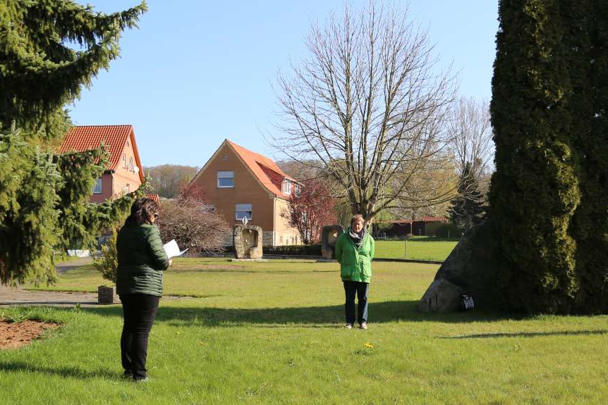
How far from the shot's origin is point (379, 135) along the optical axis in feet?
119

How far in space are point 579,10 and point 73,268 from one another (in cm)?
3101

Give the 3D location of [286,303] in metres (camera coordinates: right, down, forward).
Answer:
(-0.38, 2.35, 15.23)

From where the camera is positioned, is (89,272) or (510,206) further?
(89,272)

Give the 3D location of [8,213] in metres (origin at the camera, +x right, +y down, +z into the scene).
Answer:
(-3.49, 0.15, 8.28)

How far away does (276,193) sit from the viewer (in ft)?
209

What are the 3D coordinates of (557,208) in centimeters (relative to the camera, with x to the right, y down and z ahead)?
(471, 10, 1207)

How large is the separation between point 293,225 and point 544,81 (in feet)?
174

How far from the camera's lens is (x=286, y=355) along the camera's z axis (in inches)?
321

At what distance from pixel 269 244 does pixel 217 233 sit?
14179mm

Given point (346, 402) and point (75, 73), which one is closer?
point (346, 402)

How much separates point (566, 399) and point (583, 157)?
756cm

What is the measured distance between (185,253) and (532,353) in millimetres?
43629

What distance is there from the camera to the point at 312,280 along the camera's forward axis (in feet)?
84.1

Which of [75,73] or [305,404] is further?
[75,73]

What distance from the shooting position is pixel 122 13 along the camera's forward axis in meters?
10.1

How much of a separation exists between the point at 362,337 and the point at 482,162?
54674 millimetres

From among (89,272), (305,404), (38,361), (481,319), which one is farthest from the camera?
(89,272)

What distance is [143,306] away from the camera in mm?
6824

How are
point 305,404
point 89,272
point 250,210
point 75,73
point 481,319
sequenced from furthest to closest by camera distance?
point 250,210, point 89,272, point 481,319, point 75,73, point 305,404

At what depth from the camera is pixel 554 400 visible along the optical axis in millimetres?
6075

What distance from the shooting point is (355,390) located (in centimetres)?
645

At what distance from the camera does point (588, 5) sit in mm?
12821
